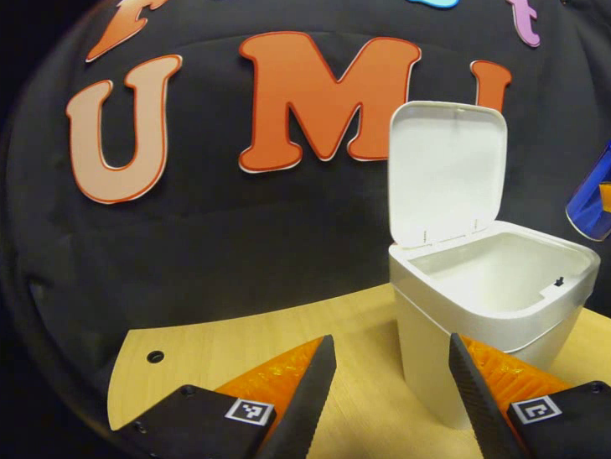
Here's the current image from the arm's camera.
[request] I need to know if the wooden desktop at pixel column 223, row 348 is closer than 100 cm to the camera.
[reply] yes
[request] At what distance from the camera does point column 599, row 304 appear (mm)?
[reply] 403 mm, roughly.
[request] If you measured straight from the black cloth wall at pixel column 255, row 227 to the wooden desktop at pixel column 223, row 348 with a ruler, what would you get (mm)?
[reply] It's about 303 mm.
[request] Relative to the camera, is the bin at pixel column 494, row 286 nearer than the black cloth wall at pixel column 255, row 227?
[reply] yes
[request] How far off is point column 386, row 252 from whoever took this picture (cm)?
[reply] Roughly 60.6 cm.
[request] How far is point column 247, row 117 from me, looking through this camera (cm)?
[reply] It's about 43.1 cm away.
